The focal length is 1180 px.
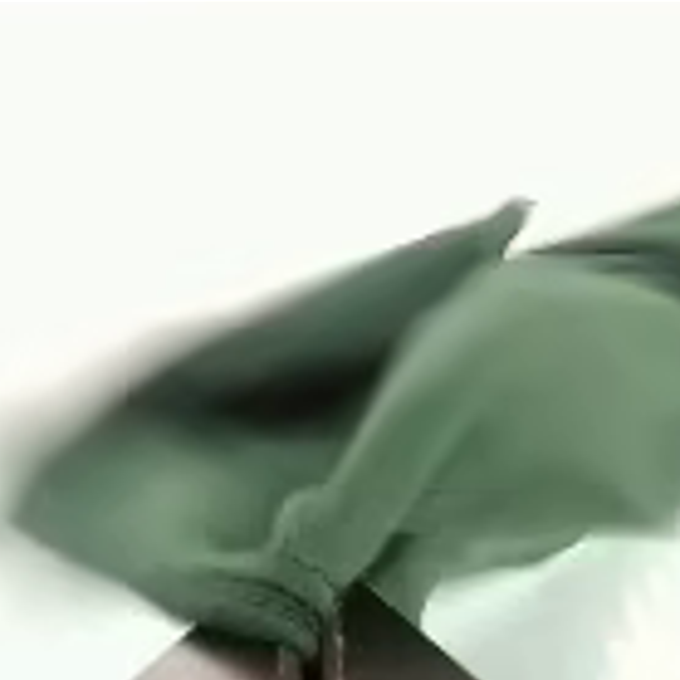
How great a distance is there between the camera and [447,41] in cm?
54.1

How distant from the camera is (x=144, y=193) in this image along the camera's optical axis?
1.529 feet

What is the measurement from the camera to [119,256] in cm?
45.9

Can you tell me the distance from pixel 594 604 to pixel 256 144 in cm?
26.2

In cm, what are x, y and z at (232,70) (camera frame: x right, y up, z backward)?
(-4.4, 10.9, -48.6)

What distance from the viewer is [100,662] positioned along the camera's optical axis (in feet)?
1.441

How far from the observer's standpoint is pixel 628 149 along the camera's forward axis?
1.955 feet

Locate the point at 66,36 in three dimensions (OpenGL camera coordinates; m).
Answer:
(-0.103, 0.114, -0.451)

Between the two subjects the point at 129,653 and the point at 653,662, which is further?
the point at 653,662

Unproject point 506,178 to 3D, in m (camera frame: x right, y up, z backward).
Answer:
(0.077, 0.075, -0.555)

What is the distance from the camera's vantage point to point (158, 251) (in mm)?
467

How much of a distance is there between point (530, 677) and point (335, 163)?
0.244 meters

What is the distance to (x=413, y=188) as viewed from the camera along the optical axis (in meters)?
0.529

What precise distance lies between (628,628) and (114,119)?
1.078ft

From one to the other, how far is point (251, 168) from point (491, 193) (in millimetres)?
122

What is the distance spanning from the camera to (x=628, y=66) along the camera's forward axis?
0.597m

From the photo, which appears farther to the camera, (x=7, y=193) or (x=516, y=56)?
(x=516, y=56)

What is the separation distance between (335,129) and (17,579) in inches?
9.00

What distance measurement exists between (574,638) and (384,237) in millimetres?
204

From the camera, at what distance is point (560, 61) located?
575mm
